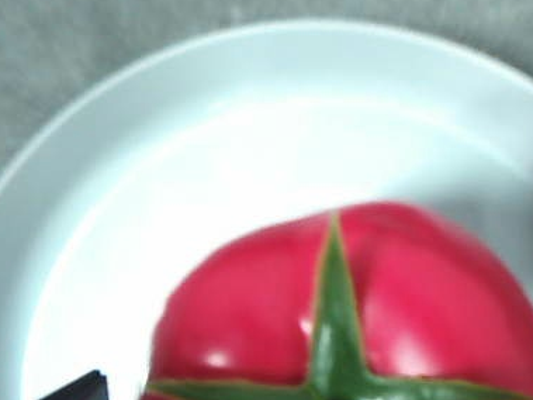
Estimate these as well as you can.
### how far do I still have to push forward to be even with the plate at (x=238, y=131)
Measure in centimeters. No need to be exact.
6 centimeters

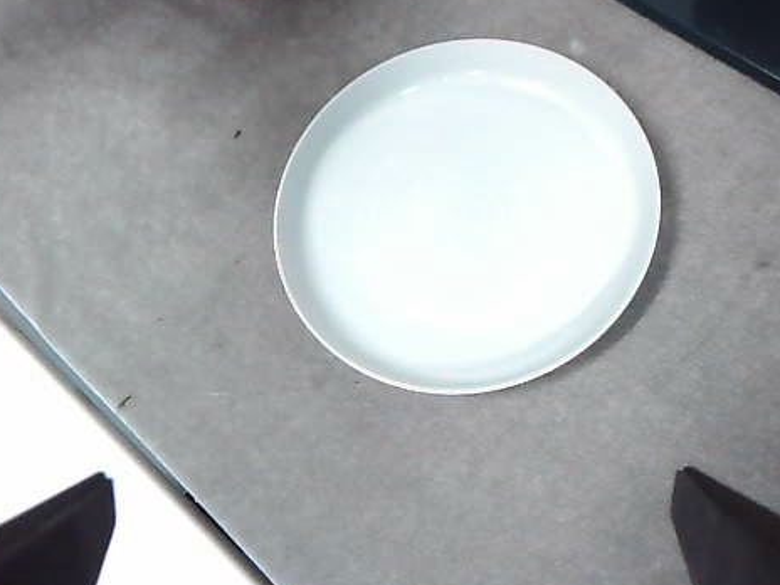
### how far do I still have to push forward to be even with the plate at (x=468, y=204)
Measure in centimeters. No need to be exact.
27 centimeters

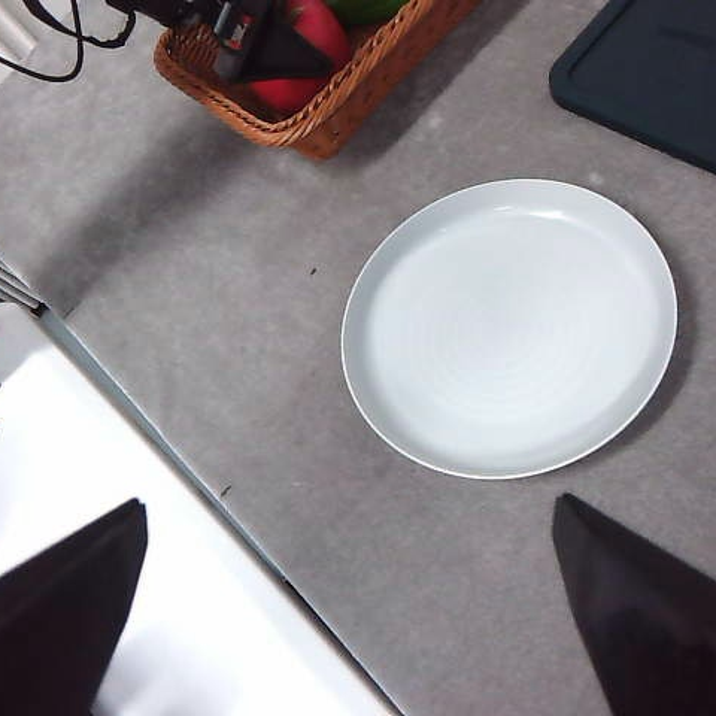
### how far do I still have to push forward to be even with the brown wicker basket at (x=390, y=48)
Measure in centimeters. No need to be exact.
37 centimeters

